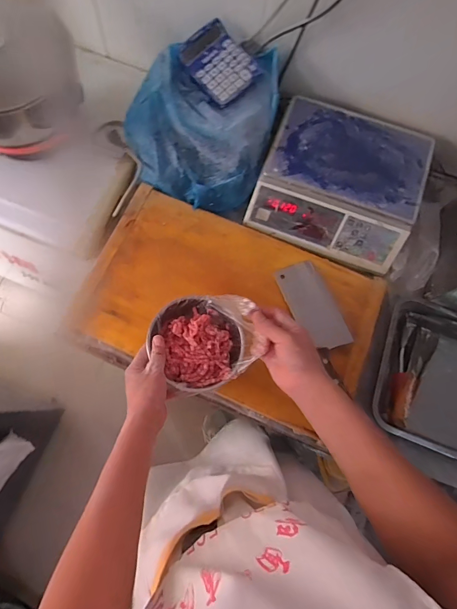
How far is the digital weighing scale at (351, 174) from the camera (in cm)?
77.1
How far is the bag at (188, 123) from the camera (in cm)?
74.8
